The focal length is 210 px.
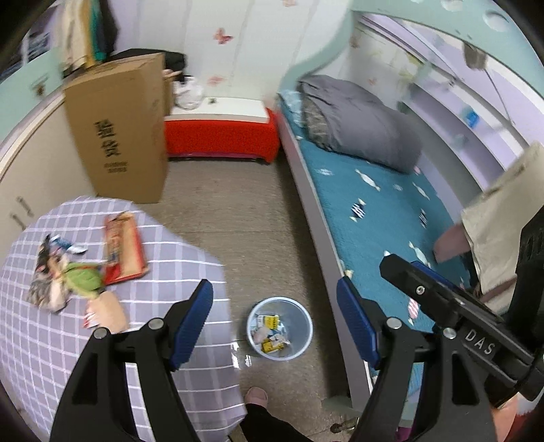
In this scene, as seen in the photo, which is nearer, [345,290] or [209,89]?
[345,290]

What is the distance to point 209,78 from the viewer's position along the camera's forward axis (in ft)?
3.823

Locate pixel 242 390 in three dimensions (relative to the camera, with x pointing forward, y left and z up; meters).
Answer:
(0.725, 0.142, -0.740)

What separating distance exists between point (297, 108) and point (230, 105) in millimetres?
467

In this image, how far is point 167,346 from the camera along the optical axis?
0.208 ft

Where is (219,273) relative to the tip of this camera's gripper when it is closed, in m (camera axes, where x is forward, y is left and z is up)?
(0.191, 0.086, -0.039)

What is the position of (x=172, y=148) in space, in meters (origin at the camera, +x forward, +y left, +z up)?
(1.217, 0.676, 0.529)

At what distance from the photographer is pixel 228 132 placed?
1.231 meters

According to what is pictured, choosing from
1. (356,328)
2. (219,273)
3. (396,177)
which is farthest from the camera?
(396,177)

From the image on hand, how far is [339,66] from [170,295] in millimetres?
1749

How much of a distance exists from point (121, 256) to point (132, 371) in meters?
0.172

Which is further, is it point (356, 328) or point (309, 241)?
point (309, 241)

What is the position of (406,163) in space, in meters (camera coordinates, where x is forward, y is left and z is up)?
(1.174, -0.906, 0.439)

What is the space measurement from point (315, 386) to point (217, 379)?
85.6 centimetres

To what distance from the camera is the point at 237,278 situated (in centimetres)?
103.1

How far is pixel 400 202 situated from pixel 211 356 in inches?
47.36

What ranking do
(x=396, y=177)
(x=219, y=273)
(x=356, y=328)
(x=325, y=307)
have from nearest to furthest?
(x=356, y=328) → (x=219, y=273) → (x=325, y=307) → (x=396, y=177)

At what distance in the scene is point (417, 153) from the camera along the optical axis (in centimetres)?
113.1

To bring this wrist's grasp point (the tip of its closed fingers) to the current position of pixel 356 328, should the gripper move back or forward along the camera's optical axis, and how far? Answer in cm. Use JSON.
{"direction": "back", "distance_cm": 4.7}

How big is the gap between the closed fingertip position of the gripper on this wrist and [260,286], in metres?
0.948

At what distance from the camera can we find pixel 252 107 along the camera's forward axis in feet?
4.243

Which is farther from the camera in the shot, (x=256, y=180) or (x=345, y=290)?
(x=256, y=180)

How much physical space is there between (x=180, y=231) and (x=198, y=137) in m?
0.619

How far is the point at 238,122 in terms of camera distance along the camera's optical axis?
1201mm

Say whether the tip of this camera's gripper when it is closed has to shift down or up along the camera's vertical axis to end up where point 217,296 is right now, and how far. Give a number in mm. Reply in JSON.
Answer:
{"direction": "down", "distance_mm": 68}

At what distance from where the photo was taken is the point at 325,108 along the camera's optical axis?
101.1cm

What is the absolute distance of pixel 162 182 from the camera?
3.795 ft
